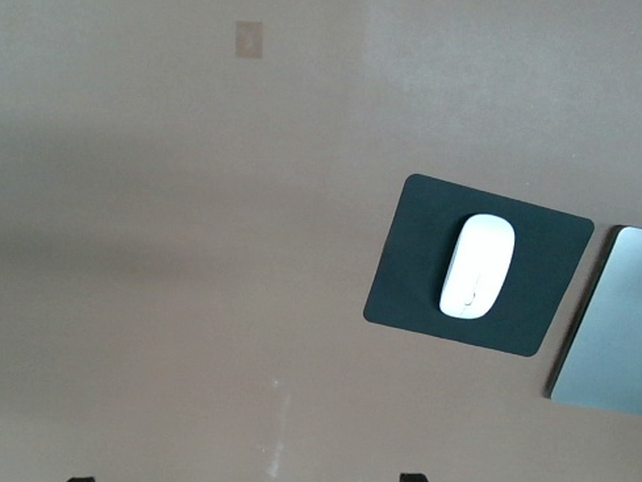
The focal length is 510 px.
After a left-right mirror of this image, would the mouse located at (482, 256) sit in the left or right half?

left

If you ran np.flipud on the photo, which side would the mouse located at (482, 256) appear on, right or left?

right

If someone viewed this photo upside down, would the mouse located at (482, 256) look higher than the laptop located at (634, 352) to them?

no

